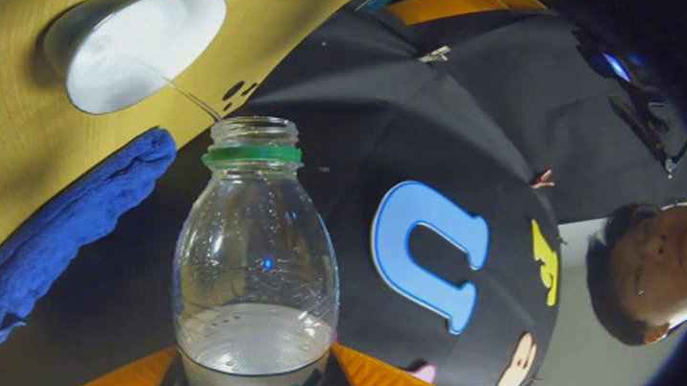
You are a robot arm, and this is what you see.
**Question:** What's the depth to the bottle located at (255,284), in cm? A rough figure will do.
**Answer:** 9 centimeters

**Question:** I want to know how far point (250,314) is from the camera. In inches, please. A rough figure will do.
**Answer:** 4 inches

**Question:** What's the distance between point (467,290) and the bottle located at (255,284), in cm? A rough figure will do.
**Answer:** 69 centimeters

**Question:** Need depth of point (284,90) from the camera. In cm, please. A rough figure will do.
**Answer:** 52 centimeters

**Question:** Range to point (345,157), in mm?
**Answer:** 566 millimeters

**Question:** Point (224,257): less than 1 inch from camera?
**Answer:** No

